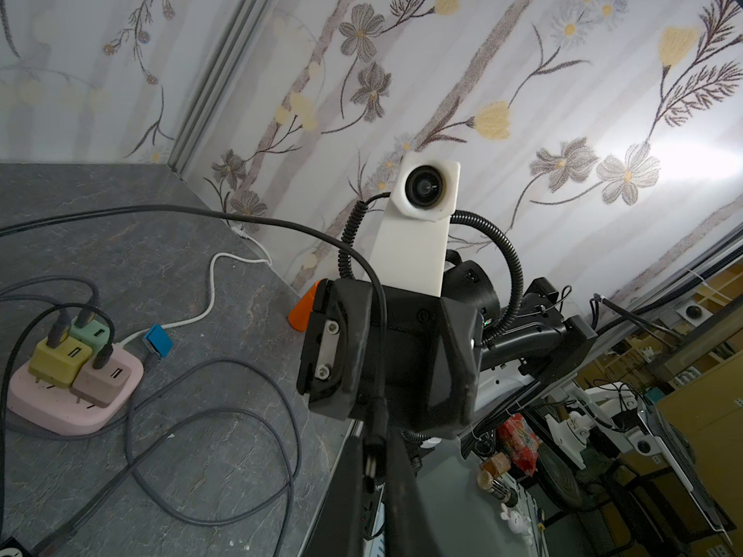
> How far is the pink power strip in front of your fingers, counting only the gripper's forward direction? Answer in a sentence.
Along where the gripper points, the separation between its tips and the pink power strip is 17.2 cm.
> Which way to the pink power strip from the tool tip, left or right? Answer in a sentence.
Compared with the jaws, the pink power strip is off to the left.
